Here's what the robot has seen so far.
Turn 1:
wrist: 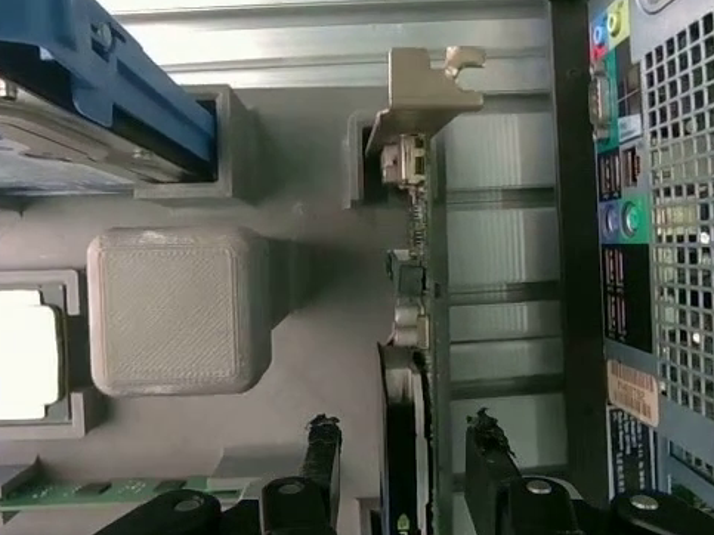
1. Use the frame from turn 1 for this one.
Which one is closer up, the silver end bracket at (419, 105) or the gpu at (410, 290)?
silver end bracket
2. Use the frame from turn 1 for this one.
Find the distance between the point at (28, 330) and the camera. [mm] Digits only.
222
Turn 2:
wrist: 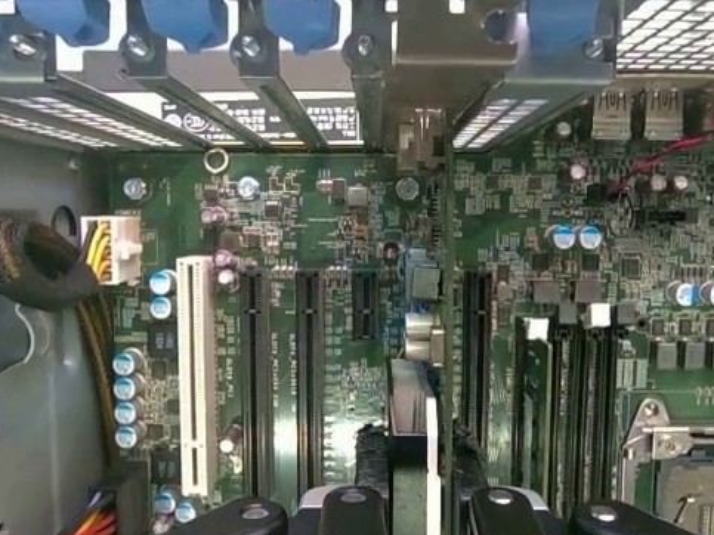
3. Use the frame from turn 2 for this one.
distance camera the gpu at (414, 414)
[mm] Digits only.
141
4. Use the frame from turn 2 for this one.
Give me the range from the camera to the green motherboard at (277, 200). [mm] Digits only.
215
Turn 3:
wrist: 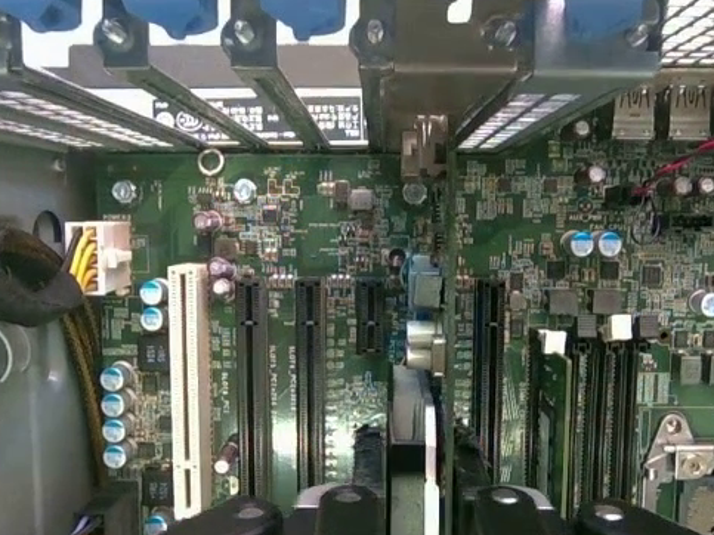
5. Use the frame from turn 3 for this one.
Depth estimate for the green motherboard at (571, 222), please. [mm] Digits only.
198
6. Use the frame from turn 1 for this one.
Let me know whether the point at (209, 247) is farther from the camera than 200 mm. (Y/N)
N
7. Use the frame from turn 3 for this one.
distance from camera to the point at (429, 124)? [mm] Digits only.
135
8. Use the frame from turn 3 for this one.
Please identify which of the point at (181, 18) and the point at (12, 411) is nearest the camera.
point at (181, 18)
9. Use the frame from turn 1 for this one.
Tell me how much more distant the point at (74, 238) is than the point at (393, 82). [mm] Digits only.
120
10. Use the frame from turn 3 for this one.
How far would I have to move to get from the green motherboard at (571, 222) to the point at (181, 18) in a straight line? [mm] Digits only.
153
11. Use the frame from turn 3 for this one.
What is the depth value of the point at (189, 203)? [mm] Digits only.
202
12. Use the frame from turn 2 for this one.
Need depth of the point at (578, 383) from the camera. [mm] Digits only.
214
